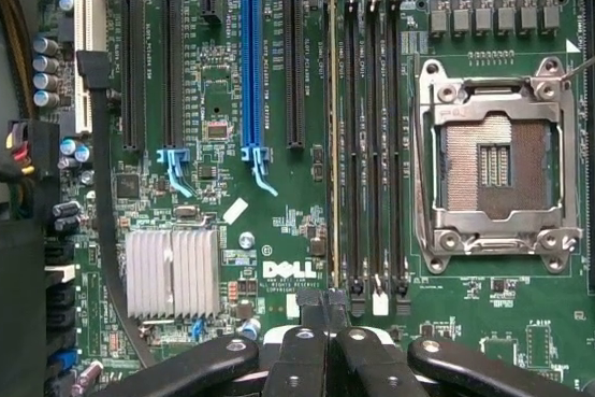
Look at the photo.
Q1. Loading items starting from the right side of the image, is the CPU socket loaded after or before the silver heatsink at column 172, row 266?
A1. before

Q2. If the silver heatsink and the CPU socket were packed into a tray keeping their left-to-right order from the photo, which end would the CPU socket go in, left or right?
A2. right

